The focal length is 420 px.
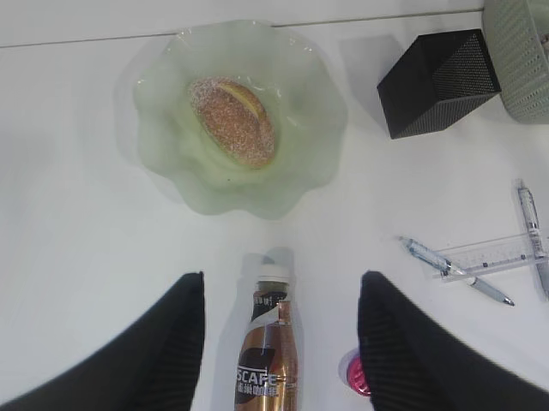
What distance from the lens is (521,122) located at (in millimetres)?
537

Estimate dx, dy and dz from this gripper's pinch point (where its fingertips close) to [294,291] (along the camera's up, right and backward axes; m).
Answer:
(-0.075, 0.019, -0.331)

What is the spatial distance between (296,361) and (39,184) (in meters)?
0.313

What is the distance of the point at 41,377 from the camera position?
39.8cm

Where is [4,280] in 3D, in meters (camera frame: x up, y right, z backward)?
(-0.086, -0.262, -0.412)

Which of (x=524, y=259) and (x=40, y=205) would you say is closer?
(x=40, y=205)

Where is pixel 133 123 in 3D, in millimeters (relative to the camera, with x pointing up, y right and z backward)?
(75, -156, -465)

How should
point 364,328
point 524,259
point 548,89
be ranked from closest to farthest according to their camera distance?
point 364,328 → point 548,89 → point 524,259

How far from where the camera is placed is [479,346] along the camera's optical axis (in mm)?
469

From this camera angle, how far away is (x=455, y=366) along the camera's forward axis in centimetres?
7.4

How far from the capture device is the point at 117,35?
485 mm

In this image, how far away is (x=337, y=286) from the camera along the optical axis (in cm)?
45.9

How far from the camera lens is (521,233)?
1.661ft

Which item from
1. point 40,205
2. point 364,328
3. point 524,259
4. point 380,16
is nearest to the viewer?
point 364,328

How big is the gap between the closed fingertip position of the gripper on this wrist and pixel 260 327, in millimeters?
295

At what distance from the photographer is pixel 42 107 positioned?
1.490 ft

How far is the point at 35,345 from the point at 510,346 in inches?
19.50

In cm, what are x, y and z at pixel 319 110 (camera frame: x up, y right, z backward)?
(8.9, 4.9, -46.4)

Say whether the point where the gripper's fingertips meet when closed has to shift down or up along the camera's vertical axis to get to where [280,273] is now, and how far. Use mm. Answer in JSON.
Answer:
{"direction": "down", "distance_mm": 49}

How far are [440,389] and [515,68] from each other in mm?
530

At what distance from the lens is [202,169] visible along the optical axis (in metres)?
0.462

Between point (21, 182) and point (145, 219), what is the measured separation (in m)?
0.129

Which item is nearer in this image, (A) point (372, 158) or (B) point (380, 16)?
(A) point (372, 158)

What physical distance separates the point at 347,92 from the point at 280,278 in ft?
0.803

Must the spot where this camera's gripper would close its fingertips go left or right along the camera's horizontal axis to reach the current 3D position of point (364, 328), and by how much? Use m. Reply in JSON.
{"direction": "right", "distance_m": 0.022}

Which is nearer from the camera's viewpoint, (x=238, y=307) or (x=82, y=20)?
(x=238, y=307)

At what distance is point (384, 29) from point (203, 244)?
0.353 meters
